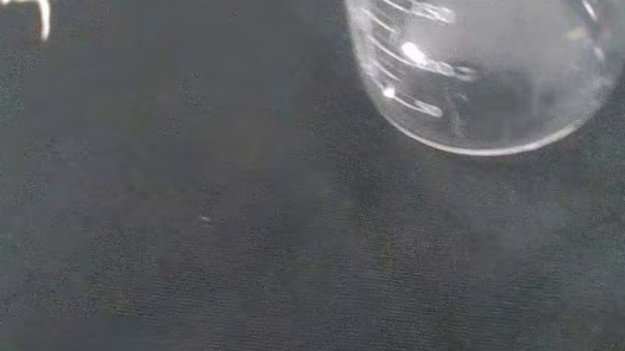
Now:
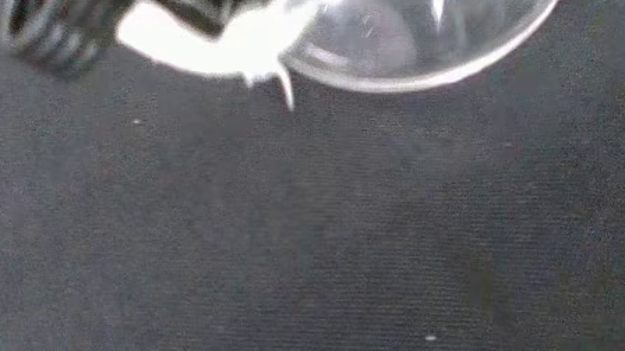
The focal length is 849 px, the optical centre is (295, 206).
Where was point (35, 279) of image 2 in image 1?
[131, 346]
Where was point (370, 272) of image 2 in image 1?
out of view
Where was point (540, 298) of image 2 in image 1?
out of view
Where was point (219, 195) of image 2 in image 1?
[273, 286]
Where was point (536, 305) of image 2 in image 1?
out of view
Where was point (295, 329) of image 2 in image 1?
out of view
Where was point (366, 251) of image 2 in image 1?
[385, 341]
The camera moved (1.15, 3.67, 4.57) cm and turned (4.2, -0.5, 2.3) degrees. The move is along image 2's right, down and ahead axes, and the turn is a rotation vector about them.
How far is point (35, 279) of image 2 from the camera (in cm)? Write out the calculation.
Same point in image 1: (131, 346)
Lens distortion: small
With the camera's turn undone = (131, 346) rotated by (-4.2, 0.5, -2.3) degrees = (143, 417)
Shift in y = 417 - 279 = 138 px
Pixels from centre = 417 - 206 = 211 px
Depth = (focal length * move down - pixels from centre * move ahead) / shift = (849 * 3.67 - 211 * 4.57) / 138 = (3115.83 - 964.27) / 138 = 2151.56 / 138 = 15.6 cm
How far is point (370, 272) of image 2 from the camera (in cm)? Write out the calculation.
Same point in image 1: out of view, so can't triangulate
Estimated depth: about 14.5 cm
